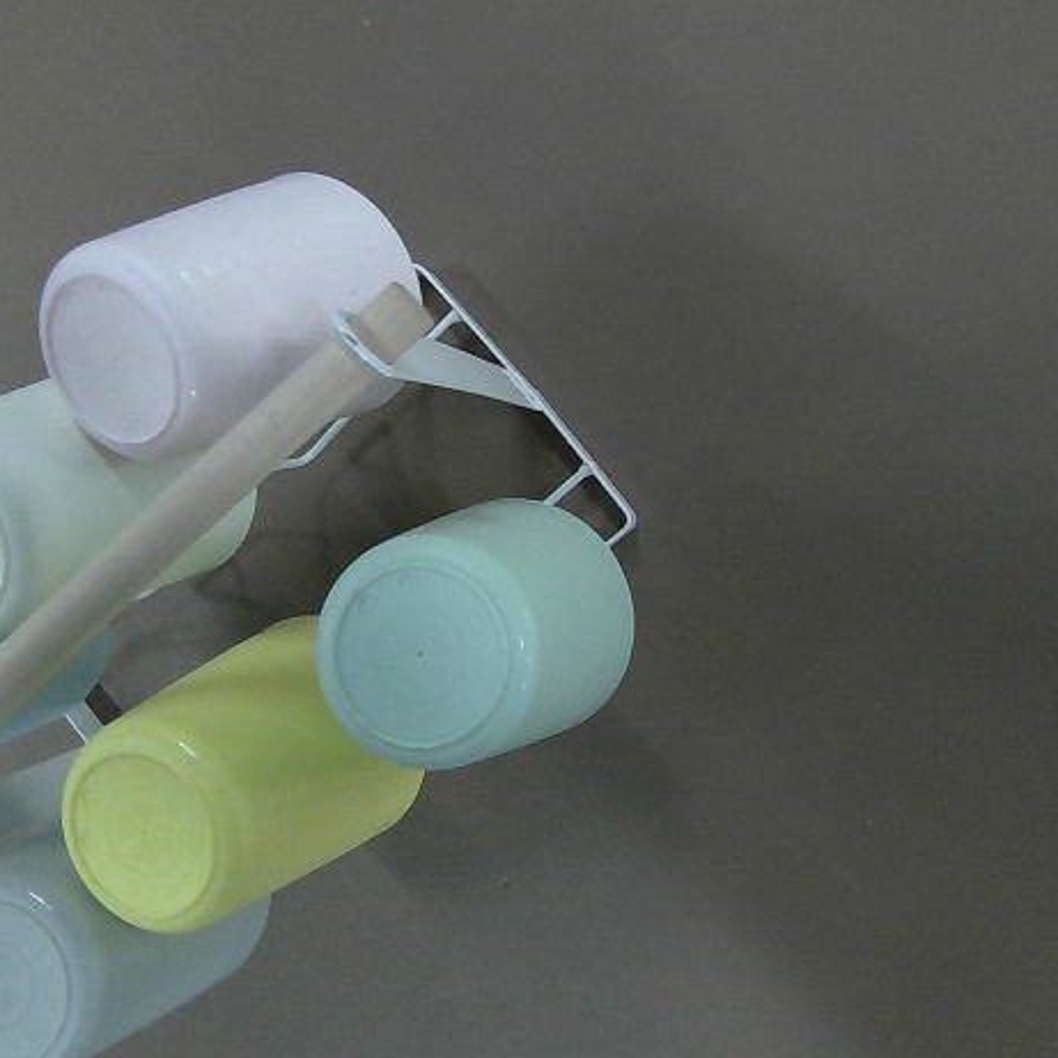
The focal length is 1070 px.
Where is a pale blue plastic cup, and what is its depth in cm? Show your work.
Pixel: (471, 634)
Edge pixels: (433, 521), (515, 747)
Apparent size = √((515 − 433)² + (747 − 521)²) = 240 px
Physical size ≈ 5.9 cm
Distance from the camera = focal length × physical size / apparent size = 1070 × 5.9 / 240 = 26.3 cm
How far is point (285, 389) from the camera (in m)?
0.245
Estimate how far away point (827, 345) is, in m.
0.397
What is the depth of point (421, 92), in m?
0.415
